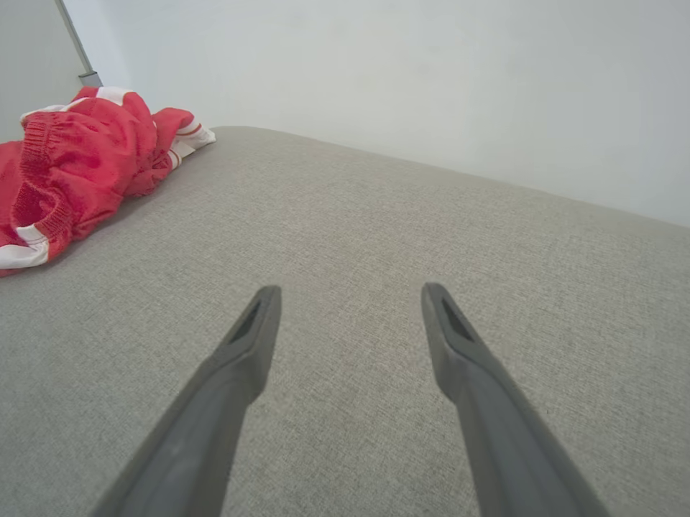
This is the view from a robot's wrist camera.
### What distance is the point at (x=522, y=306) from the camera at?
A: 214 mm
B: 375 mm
A: 214 mm

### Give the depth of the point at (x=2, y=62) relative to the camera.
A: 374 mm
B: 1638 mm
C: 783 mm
C: 783 mm

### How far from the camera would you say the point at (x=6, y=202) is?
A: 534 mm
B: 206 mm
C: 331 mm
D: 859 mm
C: 331 mm

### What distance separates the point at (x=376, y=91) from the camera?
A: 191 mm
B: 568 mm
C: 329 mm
B: 568 mm

